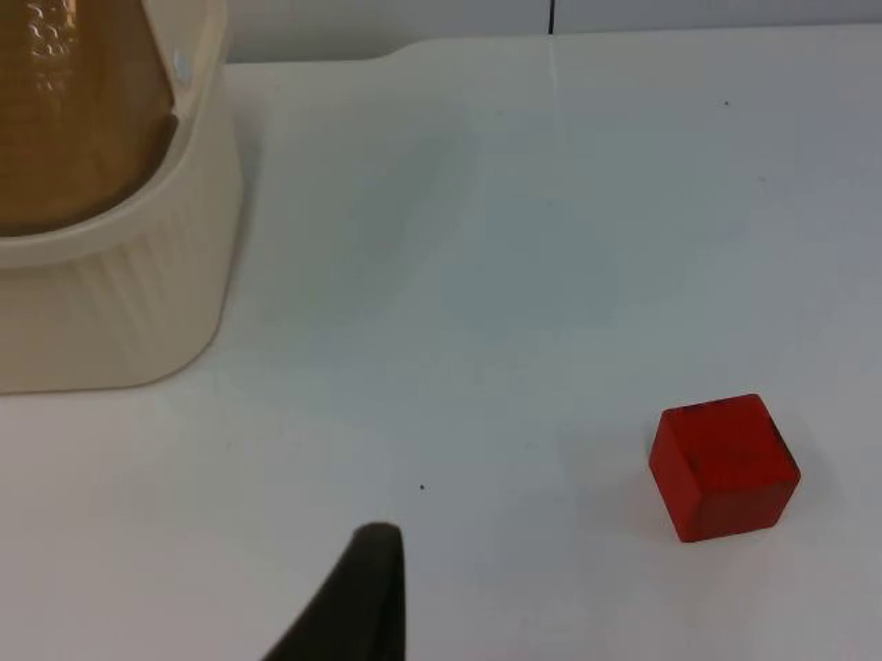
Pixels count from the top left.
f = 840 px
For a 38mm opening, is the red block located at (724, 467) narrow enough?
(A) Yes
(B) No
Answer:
(B)
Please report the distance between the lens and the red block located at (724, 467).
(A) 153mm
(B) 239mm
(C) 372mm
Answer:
(C)
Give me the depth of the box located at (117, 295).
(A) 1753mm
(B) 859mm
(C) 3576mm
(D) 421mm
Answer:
(D)
